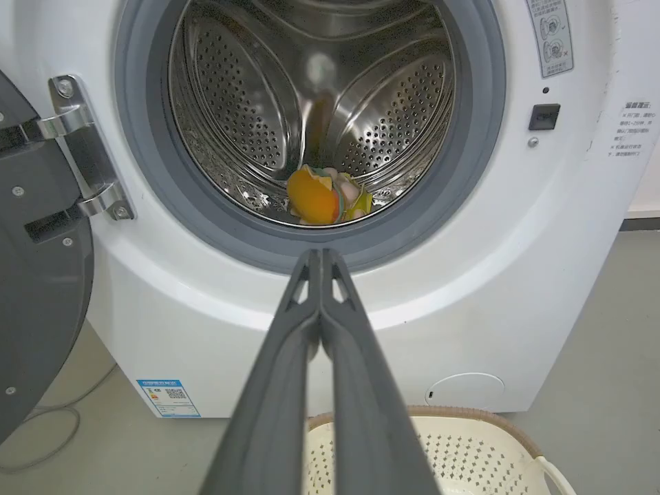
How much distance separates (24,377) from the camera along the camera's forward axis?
31.5cm

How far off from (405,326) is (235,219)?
0.250 metres

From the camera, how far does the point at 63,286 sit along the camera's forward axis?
0.309 meters

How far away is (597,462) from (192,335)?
613 millimetres

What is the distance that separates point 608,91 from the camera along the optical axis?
257mm

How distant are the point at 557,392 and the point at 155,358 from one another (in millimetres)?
659

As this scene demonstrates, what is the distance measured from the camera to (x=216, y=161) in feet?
1.523

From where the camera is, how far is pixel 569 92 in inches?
10.83

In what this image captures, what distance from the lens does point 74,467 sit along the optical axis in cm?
54.3

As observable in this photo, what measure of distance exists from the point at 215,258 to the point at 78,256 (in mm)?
132

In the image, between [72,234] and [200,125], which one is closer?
[72,234]

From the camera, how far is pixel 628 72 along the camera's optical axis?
0.813ft

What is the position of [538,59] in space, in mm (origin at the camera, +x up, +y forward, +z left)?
(152, 263, -169)

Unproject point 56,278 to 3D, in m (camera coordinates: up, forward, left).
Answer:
(-0.029, 0.302, 0.253)

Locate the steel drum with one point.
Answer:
(234, 103)

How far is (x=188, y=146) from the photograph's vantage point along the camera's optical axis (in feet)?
1.328

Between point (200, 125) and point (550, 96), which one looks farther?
point (200, 125)

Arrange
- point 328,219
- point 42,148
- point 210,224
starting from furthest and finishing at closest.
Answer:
1. point 328,219
2. point 210,224
3. point 42,148
